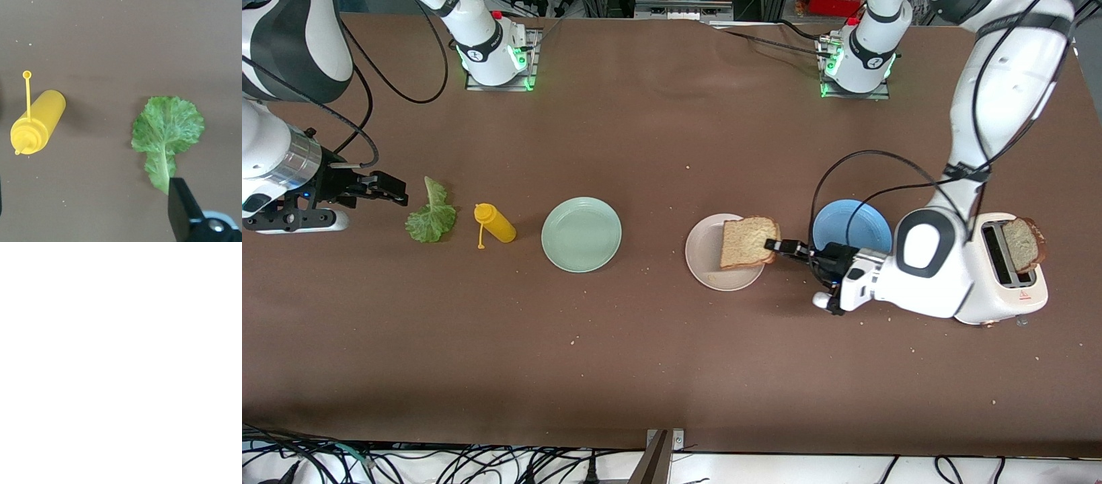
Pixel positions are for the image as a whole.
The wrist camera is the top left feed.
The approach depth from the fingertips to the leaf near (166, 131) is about 303 millimeters.
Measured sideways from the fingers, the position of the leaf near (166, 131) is 112 millimeters to the right.
